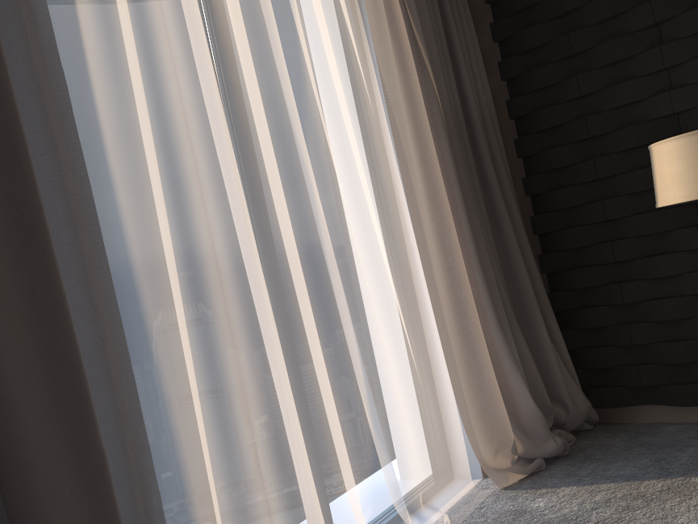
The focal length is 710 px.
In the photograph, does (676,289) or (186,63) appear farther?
(676,289)

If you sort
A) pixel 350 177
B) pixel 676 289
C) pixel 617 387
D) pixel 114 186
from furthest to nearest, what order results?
pixel 617 387 > pixel 676 289 > pixel 350 177 > pixel 114 186

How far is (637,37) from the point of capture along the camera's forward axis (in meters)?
3.05

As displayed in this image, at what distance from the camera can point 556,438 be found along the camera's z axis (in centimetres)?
305

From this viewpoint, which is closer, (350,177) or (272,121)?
(272,121)

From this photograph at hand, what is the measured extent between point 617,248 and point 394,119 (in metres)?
1.24

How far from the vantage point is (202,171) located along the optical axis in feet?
6.56

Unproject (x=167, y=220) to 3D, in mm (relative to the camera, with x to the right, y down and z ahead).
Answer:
(-453, -103, 1826)

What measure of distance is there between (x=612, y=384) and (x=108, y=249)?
2552mm

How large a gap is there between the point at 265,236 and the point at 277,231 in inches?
1.6

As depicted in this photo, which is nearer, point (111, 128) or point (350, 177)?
point (111, 128)

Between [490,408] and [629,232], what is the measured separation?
3.47 feet

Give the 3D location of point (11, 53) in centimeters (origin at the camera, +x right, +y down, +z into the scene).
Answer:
(-70, -43, 154)

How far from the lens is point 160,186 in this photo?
1.83 meters

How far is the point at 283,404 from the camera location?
2022mm

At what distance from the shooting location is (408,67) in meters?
2.97

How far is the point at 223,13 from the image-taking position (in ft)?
6.97

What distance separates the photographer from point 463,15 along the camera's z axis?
354cm

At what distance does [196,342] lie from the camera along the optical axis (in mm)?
1926

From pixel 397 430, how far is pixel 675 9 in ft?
6.92

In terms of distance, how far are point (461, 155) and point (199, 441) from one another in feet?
6.14

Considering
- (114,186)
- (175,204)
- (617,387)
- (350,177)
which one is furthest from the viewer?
(617,387)

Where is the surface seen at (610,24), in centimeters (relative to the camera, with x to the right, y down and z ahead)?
(119, -108, 314)
